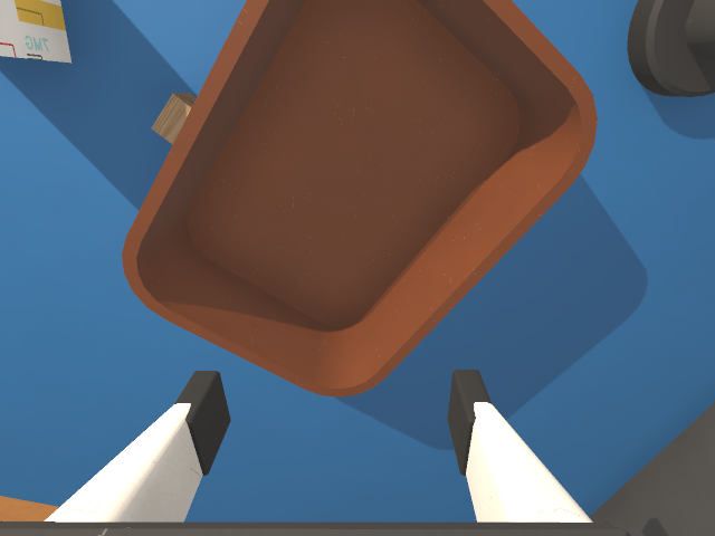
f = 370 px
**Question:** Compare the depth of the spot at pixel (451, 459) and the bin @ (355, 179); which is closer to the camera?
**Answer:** bin @ (355, 179)

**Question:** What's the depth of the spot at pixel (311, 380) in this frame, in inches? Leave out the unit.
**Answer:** 10.4

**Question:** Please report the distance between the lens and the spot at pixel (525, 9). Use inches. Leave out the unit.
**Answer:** 9.2

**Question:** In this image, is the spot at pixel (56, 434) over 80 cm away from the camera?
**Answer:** no

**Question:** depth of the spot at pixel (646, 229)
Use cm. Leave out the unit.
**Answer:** 30.3

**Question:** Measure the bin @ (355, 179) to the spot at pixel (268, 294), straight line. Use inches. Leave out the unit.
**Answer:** 4.8

